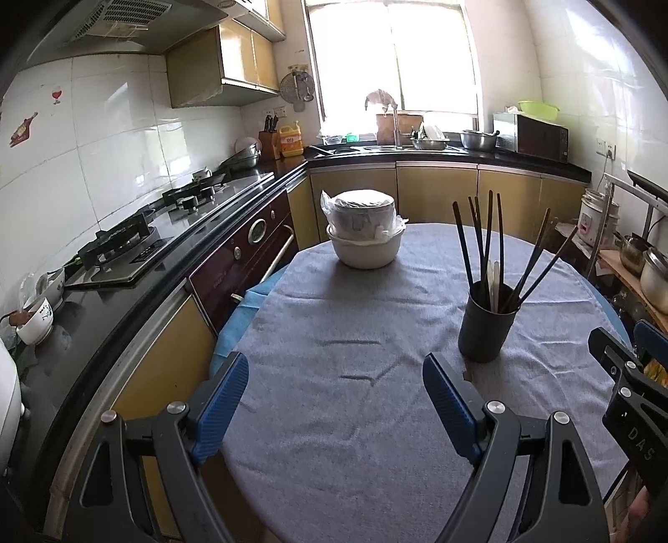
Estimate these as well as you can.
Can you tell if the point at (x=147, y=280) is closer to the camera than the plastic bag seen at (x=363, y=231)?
Yes
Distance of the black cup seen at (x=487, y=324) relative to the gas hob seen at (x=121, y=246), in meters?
I'd say 0.750m.
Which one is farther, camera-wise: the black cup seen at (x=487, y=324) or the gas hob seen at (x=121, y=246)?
The gas hob is farther.
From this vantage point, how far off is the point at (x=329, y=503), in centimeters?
About 20.8cm from the camera.
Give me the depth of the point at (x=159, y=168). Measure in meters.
Roughly 0.849m.
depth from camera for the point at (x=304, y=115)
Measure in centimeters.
It's roughly 146.1cm from the lens.
